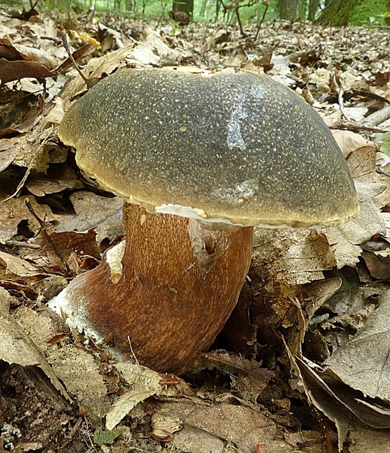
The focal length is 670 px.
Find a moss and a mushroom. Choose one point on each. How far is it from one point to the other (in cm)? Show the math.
Moss: at (105, 436), depth ~ 23.0 cm
Mushroom: at (192, 200), depth ~ 20.8 cm
Difference across the image ~ 8.6 cm
Depth difference = 23.0 - 20.8 = 2.2 cm
Straight-line distance = sqrt(difference across the image**2 + depth difference**2) = sqrt(8.6**2 + 2.2**2) = 8.9 cm
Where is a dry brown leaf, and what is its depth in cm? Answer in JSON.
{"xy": [80, 377], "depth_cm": 24.8}
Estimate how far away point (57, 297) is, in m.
0.294
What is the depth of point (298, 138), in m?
0.222
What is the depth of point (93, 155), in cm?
22.2
